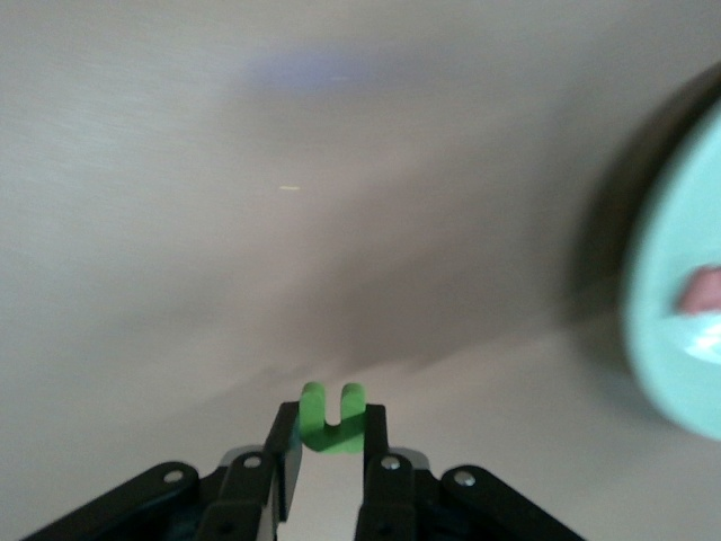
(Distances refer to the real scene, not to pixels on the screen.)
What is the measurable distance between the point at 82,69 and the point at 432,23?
0.122 m

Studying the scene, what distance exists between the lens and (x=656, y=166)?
181mm

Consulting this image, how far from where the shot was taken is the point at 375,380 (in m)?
0.207

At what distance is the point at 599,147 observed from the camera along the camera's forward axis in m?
0.176

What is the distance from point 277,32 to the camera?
0.150 metres

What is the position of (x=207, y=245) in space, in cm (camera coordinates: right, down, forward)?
(-6.2, -1.1, 17.5)

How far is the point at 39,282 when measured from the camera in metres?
0.173

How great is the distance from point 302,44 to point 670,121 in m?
0.148

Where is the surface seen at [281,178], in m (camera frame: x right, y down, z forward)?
(-0.032, -0.036, 0.168)

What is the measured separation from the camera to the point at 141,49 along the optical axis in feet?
0.483

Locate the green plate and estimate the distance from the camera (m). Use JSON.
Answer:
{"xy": [676, 327], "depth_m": 0.204}

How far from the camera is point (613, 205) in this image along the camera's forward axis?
0.608ft

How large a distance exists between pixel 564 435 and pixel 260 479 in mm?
186

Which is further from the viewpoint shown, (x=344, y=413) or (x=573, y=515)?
(x=573, y=515)

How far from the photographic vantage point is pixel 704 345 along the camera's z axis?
21.1 cm

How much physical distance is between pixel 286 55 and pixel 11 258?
0.132m

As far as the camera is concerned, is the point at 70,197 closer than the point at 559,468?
Yes

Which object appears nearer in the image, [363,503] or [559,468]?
[363,503]
